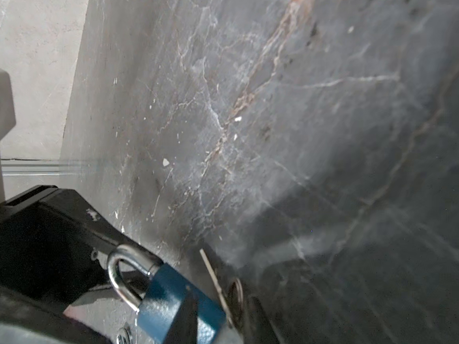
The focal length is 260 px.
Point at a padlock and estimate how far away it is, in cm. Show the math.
Location: (156, 308)
Edges: (139, 326), (181, 275)
Apparent span = sqrt((181 - 139)**2 + (326 - 275)**2) = 66 px
True span ~ 3.1 cm
Distance from the camera = focal length * true span / apparent span = 260 * 3.1 / 66 = 12.2 cm
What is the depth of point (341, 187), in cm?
7.5
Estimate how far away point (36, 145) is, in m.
0.77
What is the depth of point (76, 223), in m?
0.13
